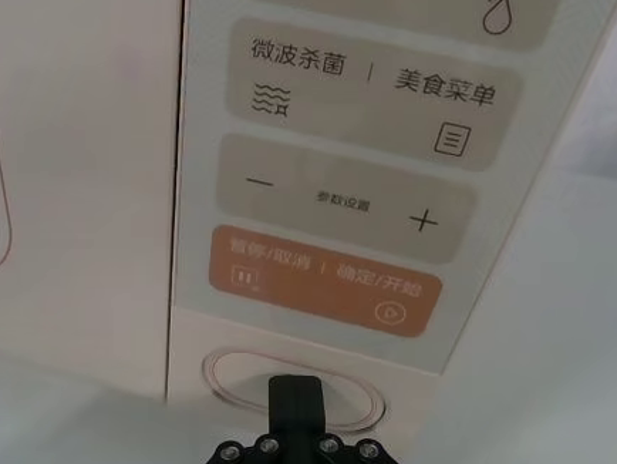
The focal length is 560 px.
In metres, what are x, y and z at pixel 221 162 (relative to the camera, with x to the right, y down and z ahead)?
(-0.020, -0.016, 0.129)

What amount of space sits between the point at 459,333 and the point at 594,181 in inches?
12.38

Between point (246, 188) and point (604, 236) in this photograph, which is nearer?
point (246, 188)

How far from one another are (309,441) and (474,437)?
4.02 inches

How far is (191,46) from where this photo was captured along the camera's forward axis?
0.11 meters

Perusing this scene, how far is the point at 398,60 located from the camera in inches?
4.28

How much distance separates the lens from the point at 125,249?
0.15 metres

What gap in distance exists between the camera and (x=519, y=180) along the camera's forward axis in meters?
0.12

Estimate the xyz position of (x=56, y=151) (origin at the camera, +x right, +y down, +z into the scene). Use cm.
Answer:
(-6.4, -2.0, 13.6)

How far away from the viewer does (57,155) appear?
13.7 cm

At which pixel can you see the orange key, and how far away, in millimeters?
(327,283), 146 millimeters

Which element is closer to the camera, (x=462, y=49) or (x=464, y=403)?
(x=462, y=49)

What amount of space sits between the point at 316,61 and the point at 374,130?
1.9 centimetres

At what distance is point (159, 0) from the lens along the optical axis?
10.9 centimetres

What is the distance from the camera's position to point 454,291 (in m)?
0.14

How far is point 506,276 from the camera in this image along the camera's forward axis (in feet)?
1.00

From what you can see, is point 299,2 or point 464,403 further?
point 464,403

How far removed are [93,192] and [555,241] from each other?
283 millimetres
